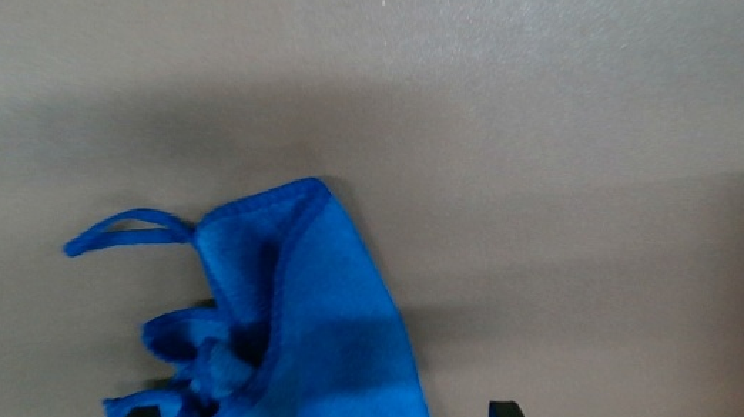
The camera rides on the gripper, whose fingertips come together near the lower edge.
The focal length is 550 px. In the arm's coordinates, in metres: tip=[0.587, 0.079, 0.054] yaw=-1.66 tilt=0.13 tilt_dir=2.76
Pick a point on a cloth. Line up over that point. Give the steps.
Cloth: pixel (317, 397)
Spot straight below the gripper: (336, 344)
Gap right in the picture: about -0.007 m
Gap up in the picture: about -0.021 m
Picture right, in the arm's axes = (cos(yaw), sin(yaw)) = (cos(-1.66), sin(-1.66)) = (-0.089, -0.996)
Picture up, in the arm's axes = (-sin(yaw), cos(yaw)) = (0.996, -0.089)
Move = gap right * picture right + gap up * picture up = -0.007 * (-0.089, -0.996) + (-0.021) * (0.996, -0.089) = (-0.020, 0.009) m
Target = tip + move = (0.587, 0.079) + (-0.020, 0.009) = (0.567, 0.088) m
Length of the move = sqrt((-0.020)^2 + 0.009^2) = 0.022 m
Lined up already (within 0.02 m)? 0.022 >= 0.02, so no
